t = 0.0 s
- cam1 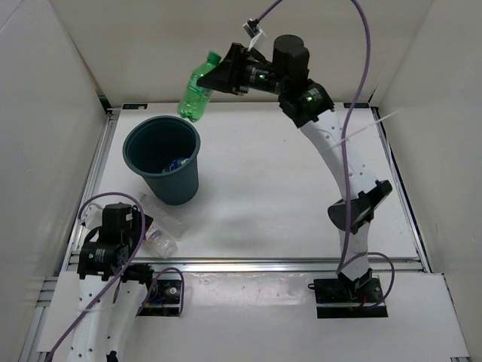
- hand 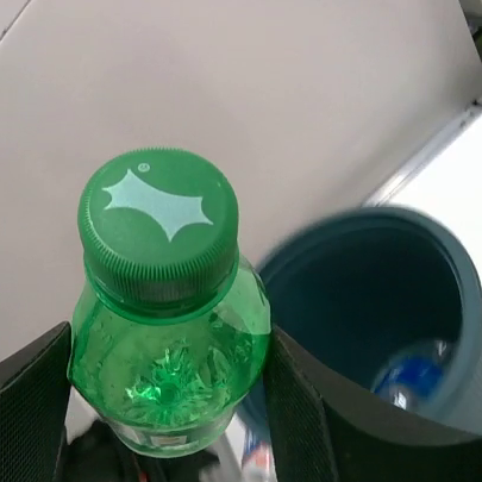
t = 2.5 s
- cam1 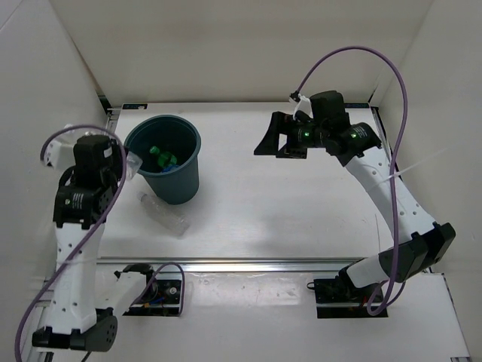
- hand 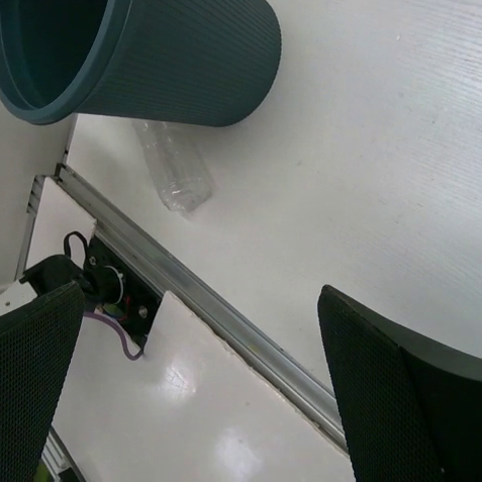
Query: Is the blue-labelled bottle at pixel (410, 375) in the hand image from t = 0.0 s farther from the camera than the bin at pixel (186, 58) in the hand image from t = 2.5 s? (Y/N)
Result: Y
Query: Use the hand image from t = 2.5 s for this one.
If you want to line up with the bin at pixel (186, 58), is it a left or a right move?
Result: left
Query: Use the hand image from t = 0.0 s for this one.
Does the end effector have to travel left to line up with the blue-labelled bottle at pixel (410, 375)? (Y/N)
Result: N
